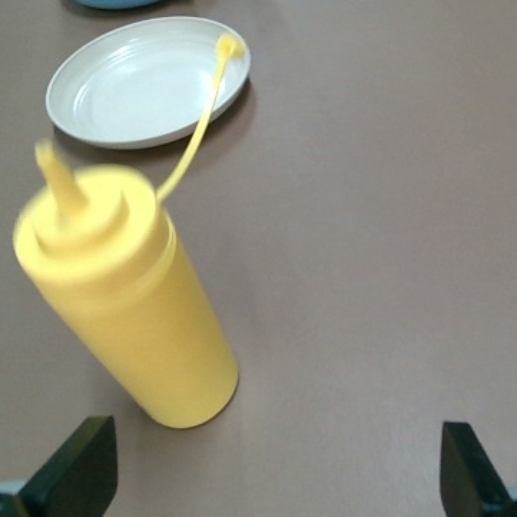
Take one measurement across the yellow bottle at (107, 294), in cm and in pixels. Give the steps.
Actual size ≈ 6.0 cm
Opposite edges: (68, 324), (179, 241)
Apparent size = √((179 - 68)² + (324 - 241)²) = 139 px
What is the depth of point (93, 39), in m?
0.630
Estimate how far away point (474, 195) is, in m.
0.433
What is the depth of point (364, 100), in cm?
51.6
